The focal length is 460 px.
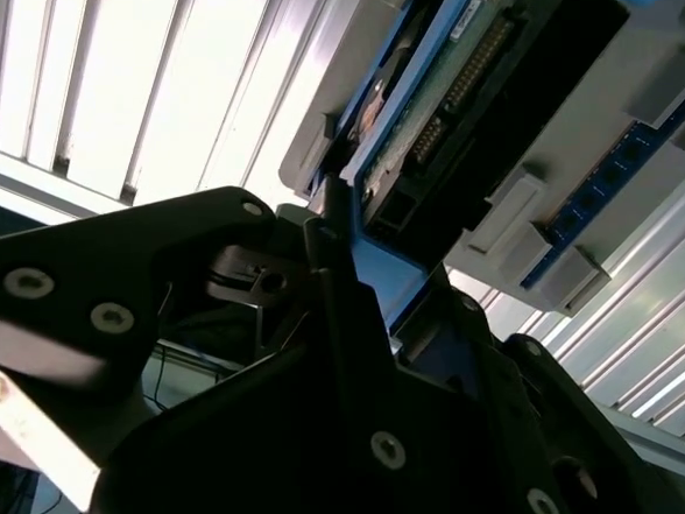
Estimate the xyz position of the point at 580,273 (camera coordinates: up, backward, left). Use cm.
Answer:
(-1.0, -27.5, -14.2)

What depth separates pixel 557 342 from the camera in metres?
0.334

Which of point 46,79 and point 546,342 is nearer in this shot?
point 46,79

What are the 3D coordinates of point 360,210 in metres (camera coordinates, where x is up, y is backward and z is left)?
(0.013, -0.129, -0.005)

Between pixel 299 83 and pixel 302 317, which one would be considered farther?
pixel 299 83

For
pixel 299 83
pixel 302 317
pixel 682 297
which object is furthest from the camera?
pixel 682 297

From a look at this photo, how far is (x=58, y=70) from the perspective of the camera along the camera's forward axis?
238 millimetres

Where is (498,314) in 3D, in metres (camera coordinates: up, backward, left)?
(-0.040, -0.321, -0.108)

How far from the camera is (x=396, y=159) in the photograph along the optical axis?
119mm

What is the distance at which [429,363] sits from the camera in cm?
11.7

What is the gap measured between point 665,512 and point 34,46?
0.304 m

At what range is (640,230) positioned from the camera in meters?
0.285

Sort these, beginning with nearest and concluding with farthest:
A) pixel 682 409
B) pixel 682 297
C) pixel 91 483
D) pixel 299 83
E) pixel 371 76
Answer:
pixel 91 483
pixel 371 76
pixel 299 83
pixel 682 297
pixel 682 409

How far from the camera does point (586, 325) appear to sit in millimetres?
326

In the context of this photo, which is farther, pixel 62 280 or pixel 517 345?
pixel 517 345

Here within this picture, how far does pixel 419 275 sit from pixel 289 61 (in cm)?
16.3

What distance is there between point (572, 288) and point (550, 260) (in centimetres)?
3.1

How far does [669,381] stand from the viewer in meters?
0.356

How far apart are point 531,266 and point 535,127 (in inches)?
7.08

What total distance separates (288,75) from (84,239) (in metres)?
0.183

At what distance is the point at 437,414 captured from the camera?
0.276ft

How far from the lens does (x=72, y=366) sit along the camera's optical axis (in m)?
0.065

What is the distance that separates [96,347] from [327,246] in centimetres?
5.6
